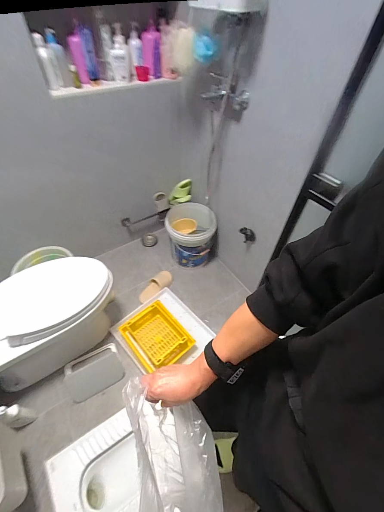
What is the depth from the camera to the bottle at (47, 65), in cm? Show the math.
Edges: (37, 32), (58, 90)
True size parallel to the image plane ≈ 24.6 cm
Size in pixels = √((58 − 37)² + (90 − 32)²) = 62 px
Focal length ≈ 240 px
Distance from the camera = focal length × true size ÷ size in pixels = 240 × 24.6 ÷ 62 = 95.2 cm
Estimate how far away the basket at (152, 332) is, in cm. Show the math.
Edges: (139, 312), (174, 363)
True size parallel to the image plane ≈ 32.7 cm
Size in pixels = √((174 − 139)² + (363 − 312)²) = 62 px
Distance from the camera = focal length × true size ÷ size in pixels = 240 × 32.7 ÷ 62 = 126.6 cm
